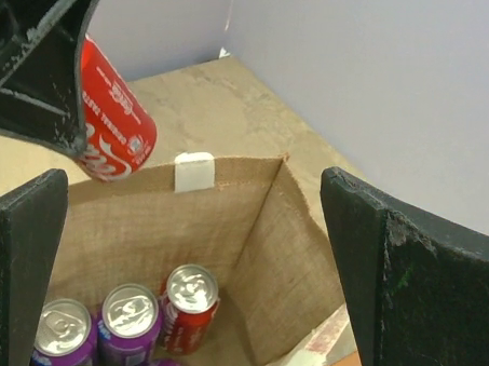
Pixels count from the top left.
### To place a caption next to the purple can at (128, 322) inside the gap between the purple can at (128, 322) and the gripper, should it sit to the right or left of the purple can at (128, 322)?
right

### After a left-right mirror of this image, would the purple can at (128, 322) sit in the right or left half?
right

